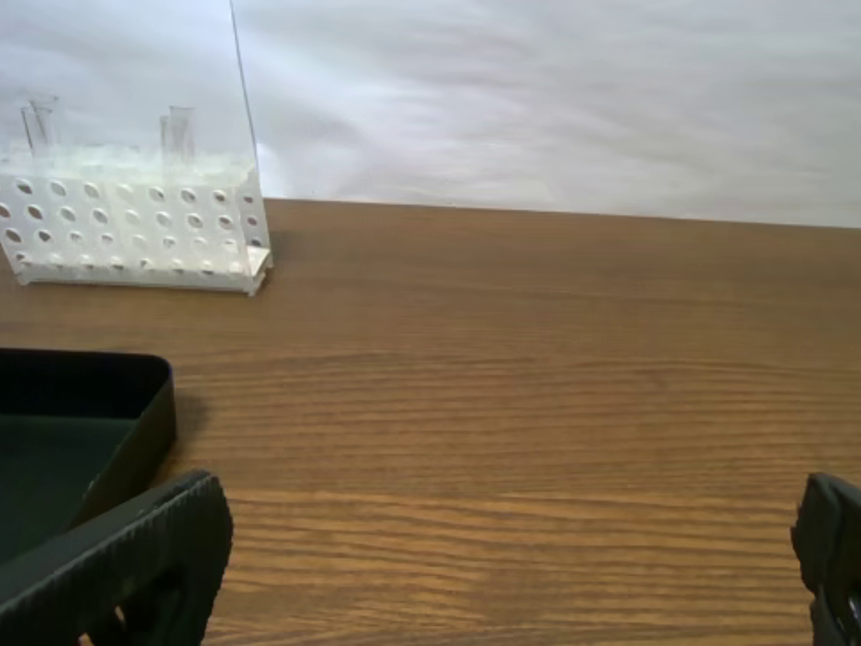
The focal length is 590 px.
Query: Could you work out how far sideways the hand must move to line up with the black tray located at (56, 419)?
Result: Left by 0.264m.
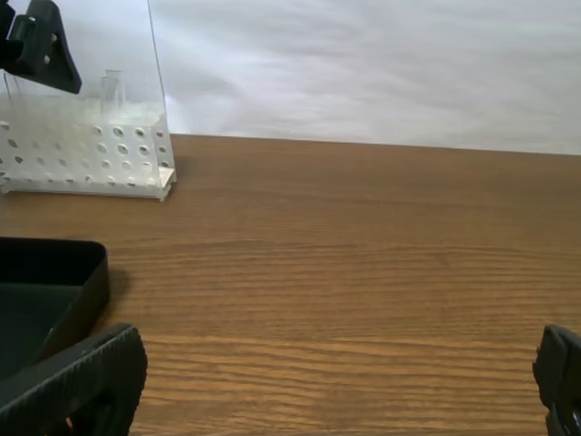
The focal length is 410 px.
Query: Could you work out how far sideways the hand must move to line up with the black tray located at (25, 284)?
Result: Left by 0.265m.
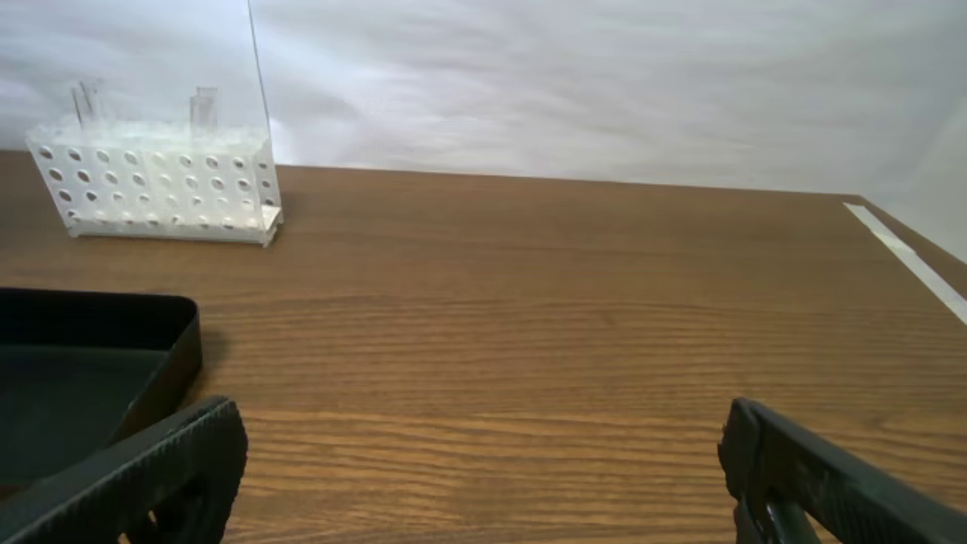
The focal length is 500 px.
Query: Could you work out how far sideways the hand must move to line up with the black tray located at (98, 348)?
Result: Left by 0.265m.
